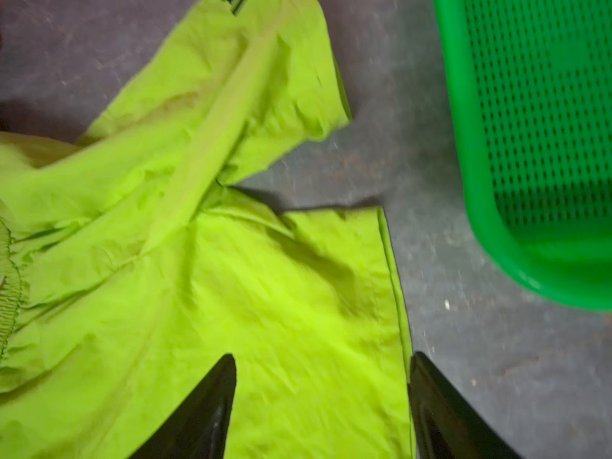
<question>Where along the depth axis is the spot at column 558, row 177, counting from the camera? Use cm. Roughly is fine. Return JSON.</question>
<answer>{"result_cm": 21}</answer>
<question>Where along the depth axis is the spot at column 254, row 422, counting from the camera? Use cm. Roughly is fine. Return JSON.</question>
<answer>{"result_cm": 26}</answer>
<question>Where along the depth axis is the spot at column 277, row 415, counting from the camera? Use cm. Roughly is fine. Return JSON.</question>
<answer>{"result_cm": 26}</answer>
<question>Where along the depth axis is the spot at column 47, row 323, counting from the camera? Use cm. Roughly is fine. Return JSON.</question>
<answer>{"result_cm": 31}</answer>
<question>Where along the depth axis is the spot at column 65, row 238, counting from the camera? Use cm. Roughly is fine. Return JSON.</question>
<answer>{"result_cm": 32}</answer>
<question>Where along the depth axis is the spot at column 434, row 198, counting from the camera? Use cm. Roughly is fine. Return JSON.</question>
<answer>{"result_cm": 24}</answer>
